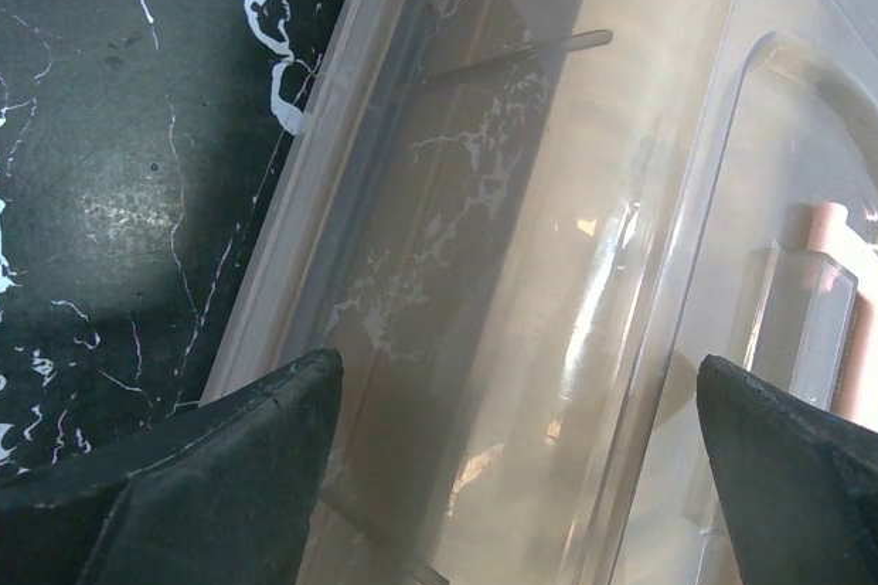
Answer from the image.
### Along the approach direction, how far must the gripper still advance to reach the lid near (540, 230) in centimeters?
1.2 centimetres along the approach axis.

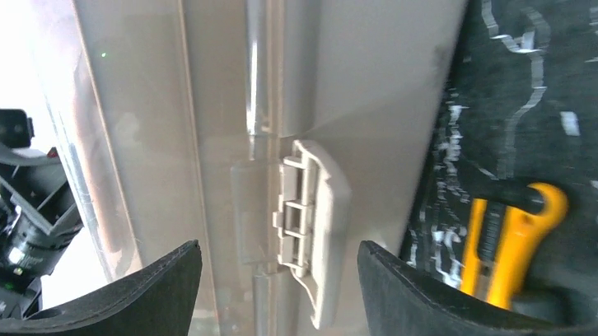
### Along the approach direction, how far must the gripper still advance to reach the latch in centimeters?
3.6 centimetres along the approach axis.

